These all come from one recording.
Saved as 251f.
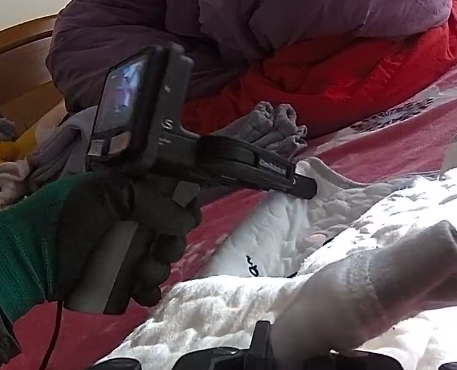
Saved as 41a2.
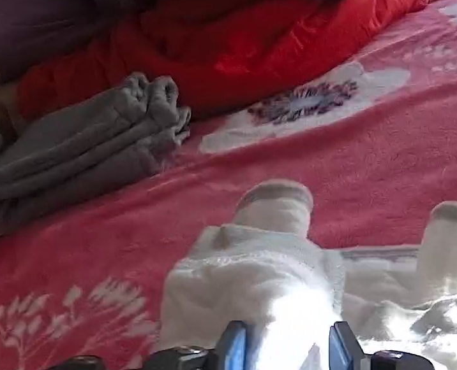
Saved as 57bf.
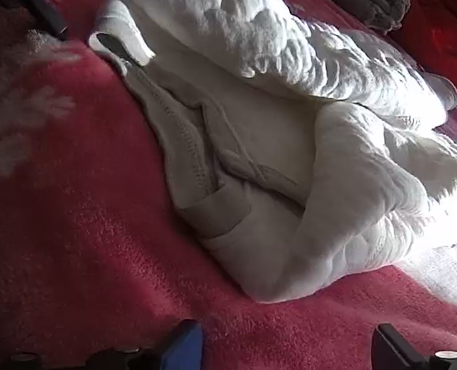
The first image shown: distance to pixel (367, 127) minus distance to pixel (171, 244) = 32.7 cm
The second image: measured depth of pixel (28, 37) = 64.2 cm
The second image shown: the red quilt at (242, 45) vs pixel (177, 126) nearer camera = Pixel (177, 126)
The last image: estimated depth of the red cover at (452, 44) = 70.2 cm
